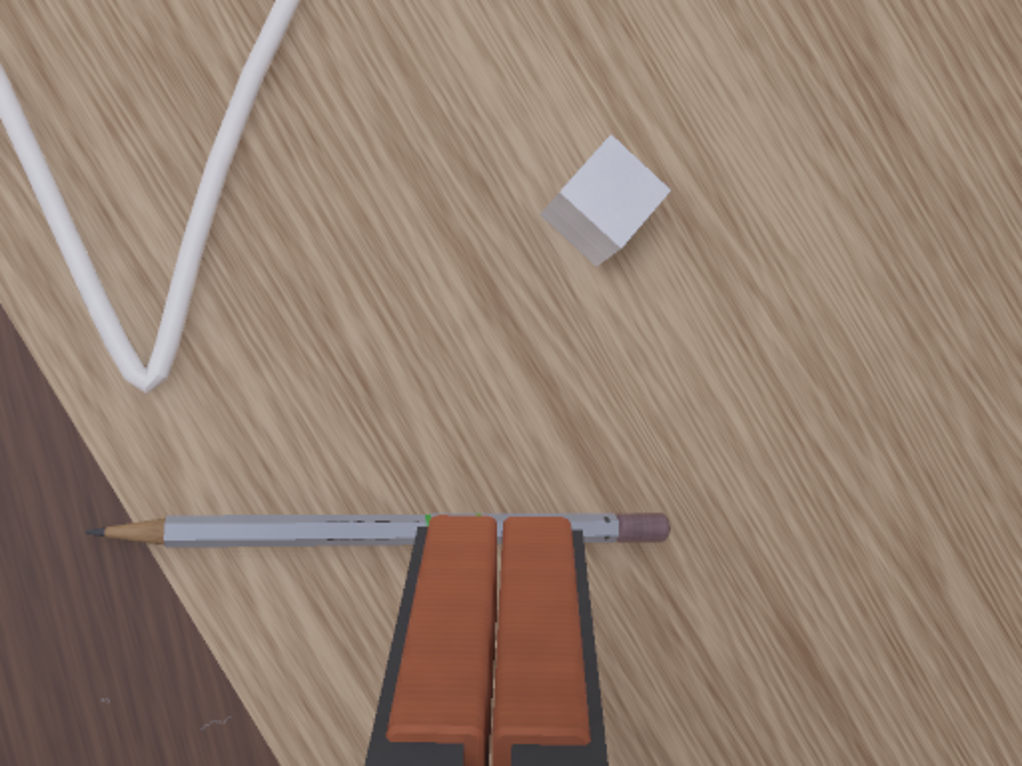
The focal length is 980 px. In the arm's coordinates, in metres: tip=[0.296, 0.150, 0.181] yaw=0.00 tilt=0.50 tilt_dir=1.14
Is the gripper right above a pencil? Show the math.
Pencil: at (356, 529)
Spot straight below the gripper: (406, 532)
Error right in the picture ≈ -0.012 m
Error up in the picture ≈ 0.000 m
Picture right, in the arm's axes = (cos(yaw), sin(yaw)) = (cos(0.00), sin(0.00)) = (1.000, 0.000)
Picture up, in the arm's axes = (-sin(yaw), cos(yaw)) = (0.000, 1.000)
Move = error right * picture right + error up * picture up = -0.012 * (1.000, 0.000) + 0.000 * (0.000, 1.000) = (-0.012, 0.000) m
Target = tip + move = (0.296, 0.150) + (-0.012, 0.000) = (0.284, 0.150) m
Distance to move = sqrt((-0.012)^2 + 0.000^2) = 0.012 m
Lined up (within 0.02 m)? 0.012 < 0.02, so yes
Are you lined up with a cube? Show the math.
Cube: at (605, 202)
Spot straight below the gripper: (406, 532)
Error right in the picture ≈ 0.047 m
Error up in the picture ≈ 0.083 m
Picture right, in the arm's axes = (cos(yaw), sin(yaw)) = (cos(0.00), sin(0.00)) = (1.000, 0.000)
Picture up, in the arm's axes = (-sin(yaw), cos(yaw)) = (0.000, 1.000)
Move = error right * picture right + error up * picture up = 0.047 * (1.000, 0.000) + 0.083 * (0.000, 1.000) = (0.047, 0.083) m
Target = tip + move = (0.296, 0.150) + (0.047, 0.083) = (0.343, 0.233) m
Distance to move = sqrt(0.047^2 + 0.083^2) = 0.095 m
Lined up (within 0.02 m)? 0.095 >= 0.02, so no
